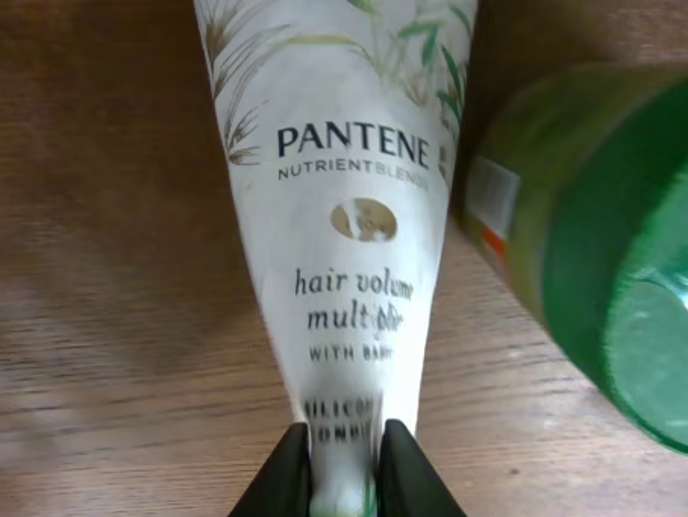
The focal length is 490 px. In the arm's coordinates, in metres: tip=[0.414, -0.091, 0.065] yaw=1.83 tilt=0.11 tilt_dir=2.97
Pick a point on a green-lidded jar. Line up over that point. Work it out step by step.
Green-lidded jar: pixel (650, 199)
Going straight down, the gripper lands at: (346, 448)
Offset right in the image: about 0.042 m
Offset up in the image: about 0.051 m
Image right, in the arm's axes = (cos(yaw), sin(yaw)) = (cos(1.83), sin(1.83)) = (-0.256, 0.967)
Image up, in the arm's axes = (-sin(yaw), cos(yaw)) = (-0.967, -0.256)
Move = offset right * image right + offset up * image up = 0.042 * (-0.256, 0.967) + 0.051 * (-0.967, -0.256) = (-0.060, 0.028) m
Goal = tip + move = (0.414, -0.091) + (-0.060, 0.028) = (0.354, -0.063) m
Length of the move = sqrt((-0.060)^2 + 0.028^2) = 0.066 m
Lined up before moving (within 0.02 m)? 0.066 >= 0.02, so no
